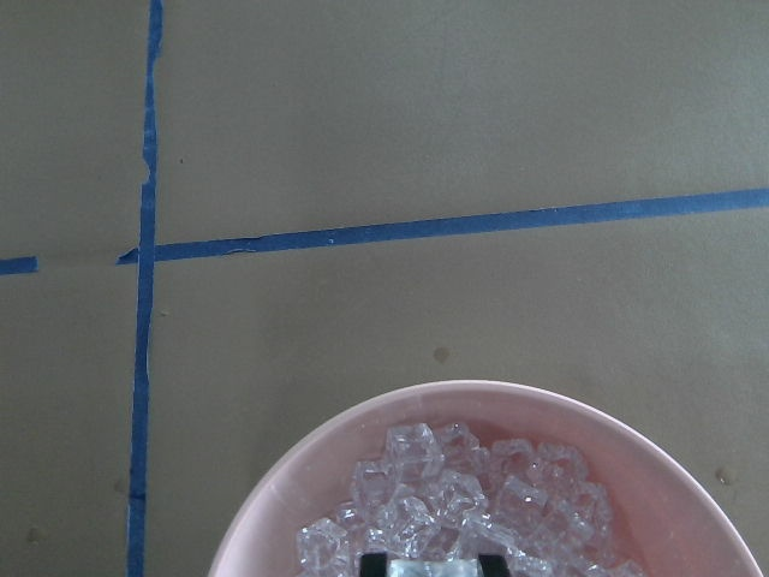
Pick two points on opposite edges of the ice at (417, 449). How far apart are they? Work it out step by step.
True size ≈ 2.3 cm
Opposite edges: (390, 459), (438, 443)
Apparent size = sqrt((438 - 390)^2 + (459 - 443)^2) = 51 px
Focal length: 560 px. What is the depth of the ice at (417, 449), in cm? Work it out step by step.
Distance from the camera = focal length * true size / apparent size = 560 * 2.3 / 51 = 25.3 cm
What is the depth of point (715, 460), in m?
0.281
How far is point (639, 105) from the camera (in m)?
0.320
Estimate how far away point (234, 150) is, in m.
0.345
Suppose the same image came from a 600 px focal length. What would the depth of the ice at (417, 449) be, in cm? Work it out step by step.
Distance from the camera = focal length * true size / apparent size = 600 * 2.3 / 51 = 27.1 cm
